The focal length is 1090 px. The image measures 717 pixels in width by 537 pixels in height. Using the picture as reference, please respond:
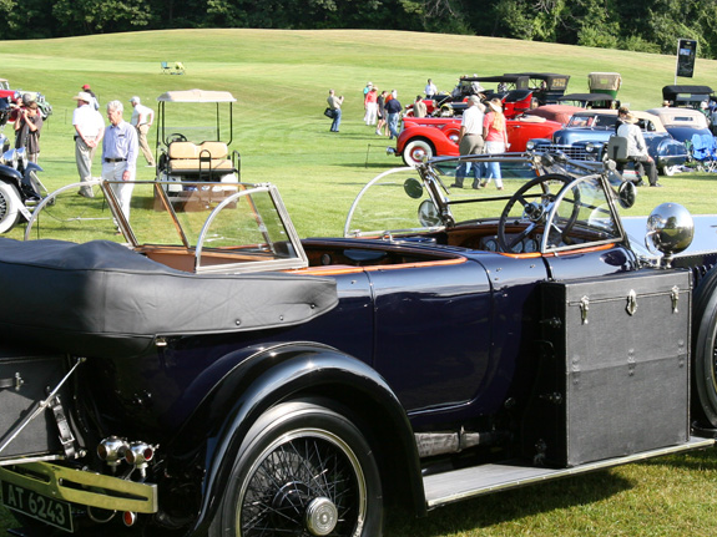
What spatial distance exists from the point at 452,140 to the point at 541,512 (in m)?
20.1

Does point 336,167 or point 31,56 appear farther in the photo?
point 31,56

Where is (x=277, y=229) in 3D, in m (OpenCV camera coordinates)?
(-0.32, -0.15, 4.36)

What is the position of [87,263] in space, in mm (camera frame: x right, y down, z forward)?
(-919, -17, 3721)

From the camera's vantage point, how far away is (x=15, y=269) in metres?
3.80

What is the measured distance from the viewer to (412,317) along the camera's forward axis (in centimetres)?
442

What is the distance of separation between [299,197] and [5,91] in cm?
2298

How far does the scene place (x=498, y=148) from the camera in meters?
21.4

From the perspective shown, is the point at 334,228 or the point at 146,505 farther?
the point at 334,228

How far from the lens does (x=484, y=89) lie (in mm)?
42136

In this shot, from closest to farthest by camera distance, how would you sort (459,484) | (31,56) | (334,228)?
(459,484) → (334,228) → (31,56)

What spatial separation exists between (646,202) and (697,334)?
46.6 feet

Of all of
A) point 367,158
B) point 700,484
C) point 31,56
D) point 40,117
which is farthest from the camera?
point 31,56

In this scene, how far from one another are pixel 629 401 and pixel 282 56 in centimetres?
6295

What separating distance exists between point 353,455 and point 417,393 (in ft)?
1.65

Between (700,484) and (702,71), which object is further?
(702,71)

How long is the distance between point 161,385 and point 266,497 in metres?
0.56

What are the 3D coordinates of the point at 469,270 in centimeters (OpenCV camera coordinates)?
(47, 1, 464)

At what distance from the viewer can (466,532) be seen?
4939 millimetres

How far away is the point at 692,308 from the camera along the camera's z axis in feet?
17.1

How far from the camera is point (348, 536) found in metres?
4.20

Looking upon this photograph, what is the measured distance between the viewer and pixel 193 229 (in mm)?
4422

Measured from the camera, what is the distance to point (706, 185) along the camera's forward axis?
75.6 feet
